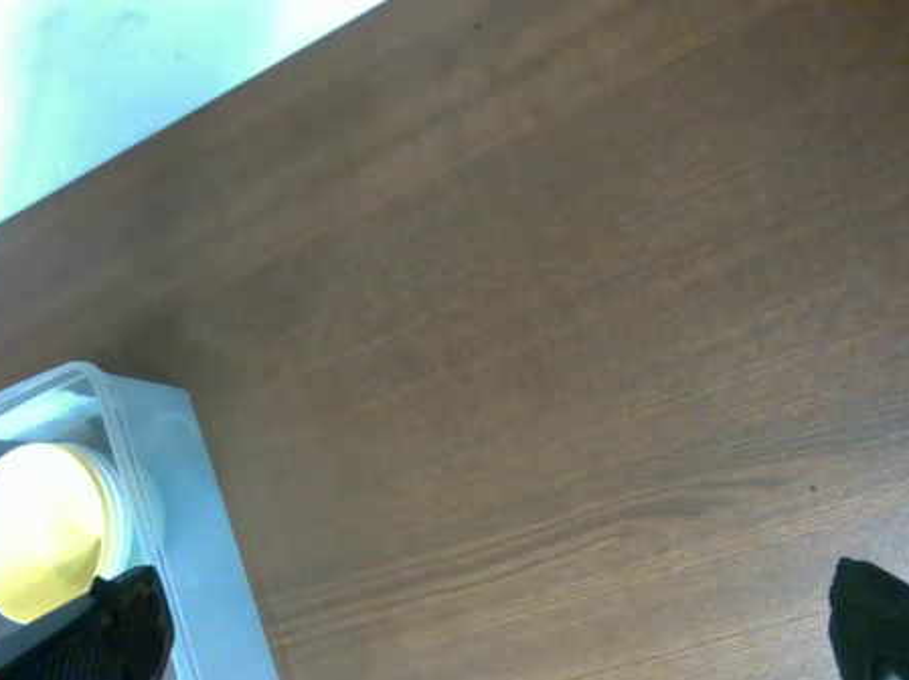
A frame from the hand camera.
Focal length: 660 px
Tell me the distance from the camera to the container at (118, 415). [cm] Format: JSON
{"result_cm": 40.7}
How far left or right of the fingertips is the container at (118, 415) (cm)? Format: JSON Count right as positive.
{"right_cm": -23.0}
